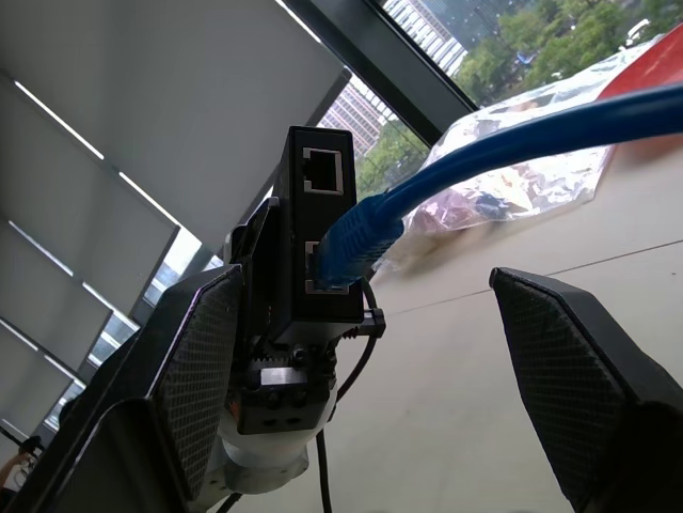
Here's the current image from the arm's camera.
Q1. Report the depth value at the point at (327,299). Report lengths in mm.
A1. Around 124 mm

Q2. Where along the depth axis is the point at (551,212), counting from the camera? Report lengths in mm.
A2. Around 435 mm

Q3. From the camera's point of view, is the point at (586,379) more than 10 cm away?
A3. No

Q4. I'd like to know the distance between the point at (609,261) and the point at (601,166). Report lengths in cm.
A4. Around 15.9 cm

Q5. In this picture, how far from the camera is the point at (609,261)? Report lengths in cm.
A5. Around 31.0 cm

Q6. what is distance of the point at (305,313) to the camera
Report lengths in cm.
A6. Around 12.2 cm

